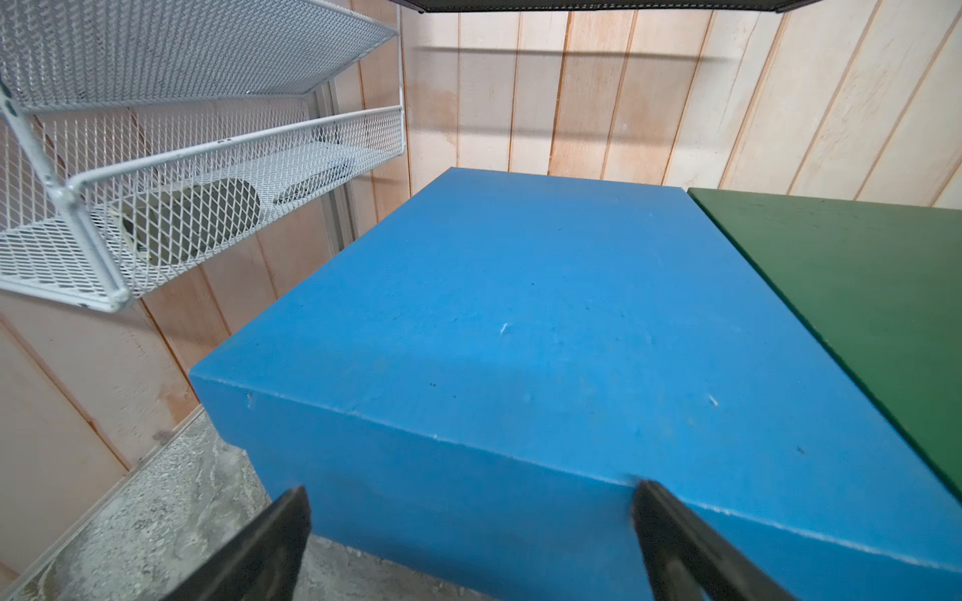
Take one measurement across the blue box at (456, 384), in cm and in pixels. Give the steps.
Actual size: about 25.0 cm
Edge pixels: (193, 384), (853, 384)
Size in the image = 853 - 193 = 660 px
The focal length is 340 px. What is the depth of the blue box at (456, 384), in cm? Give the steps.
Distance from the camera = focal length * actual size / size in the image = 340 * 25.0 / 660 = 12.9 cm
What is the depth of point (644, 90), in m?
0.371
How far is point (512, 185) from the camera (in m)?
0.324
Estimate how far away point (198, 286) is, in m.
0.323
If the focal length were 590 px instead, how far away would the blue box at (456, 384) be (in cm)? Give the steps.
Distance from the camera = focal length * actual size / size in the image = 590 * 25.0 / 660 = 22.3 cm
